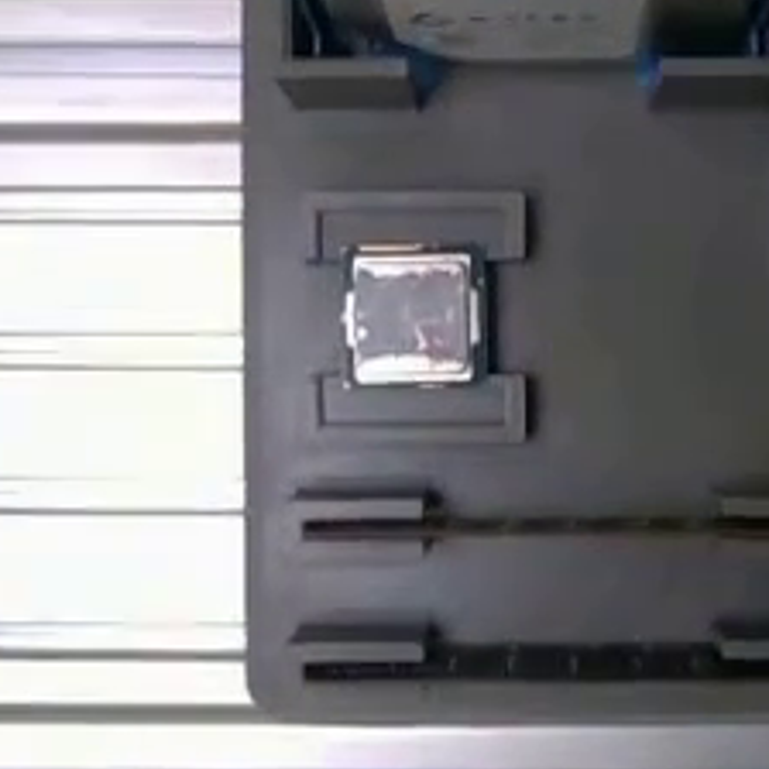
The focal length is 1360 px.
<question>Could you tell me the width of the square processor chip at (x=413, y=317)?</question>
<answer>1.4 in</answer>
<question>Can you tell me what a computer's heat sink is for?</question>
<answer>A heat sink draws heat away from a component so that it doesn't overheat.</answer>
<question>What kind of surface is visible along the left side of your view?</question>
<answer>A bright, pale surface with dark parallel lines</answer>
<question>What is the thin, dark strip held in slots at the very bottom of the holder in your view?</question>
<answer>It looks like a computer memory module standing on its edge.</answer>
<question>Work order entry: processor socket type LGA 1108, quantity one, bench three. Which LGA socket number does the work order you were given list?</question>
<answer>The work order lists socket LGA 1108.</answer>
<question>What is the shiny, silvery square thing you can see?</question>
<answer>It is a computer processor chip with a metal lid.</answer>
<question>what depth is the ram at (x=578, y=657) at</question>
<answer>14.0 in</answer>
